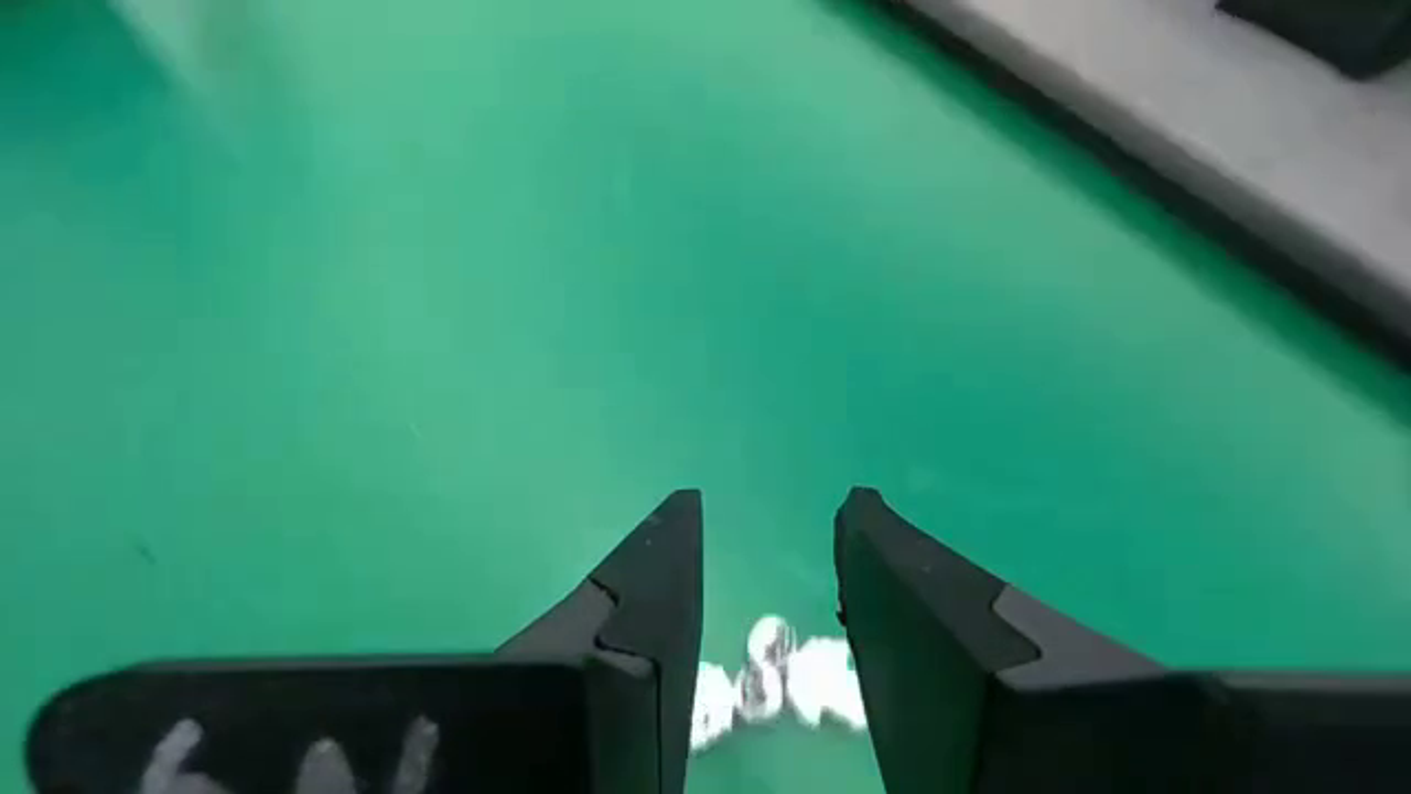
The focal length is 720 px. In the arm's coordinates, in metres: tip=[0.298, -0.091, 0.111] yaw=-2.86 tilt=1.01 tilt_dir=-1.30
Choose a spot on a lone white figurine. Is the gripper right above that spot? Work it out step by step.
Lone white figurine: pixel (772, 678)
Going straight down, the gripper lands at: (746, 701)
Offset right in the image ≈ 0.007 m
Offset up in the image ≈ 0.006 m
Image right, in the arm's axes = (cos(yaw), sin(yaw)) = (cos(-2.86), sin(-2.86)) = (-0.961, -0.278)
Image up, in the arm's axes = (-sin(yaw), cos(yaw)) = (0.278, -0.961)
Move = offset right × image right + offset up × image up = 0.007 × (-0.961, -0.278) + 0.006 × (0.278, -0.961) = (-0.005, -0.008) m
Target = tip + move = (0.298, -0.091) + (-0.005, -0.008) = (0.293, -0.099) m
Length of the move = √((-0.005)² + (-0.008)²) = 0.009 m
Lined up (within 0.02 m)? 0.009 < 0.02, so yes
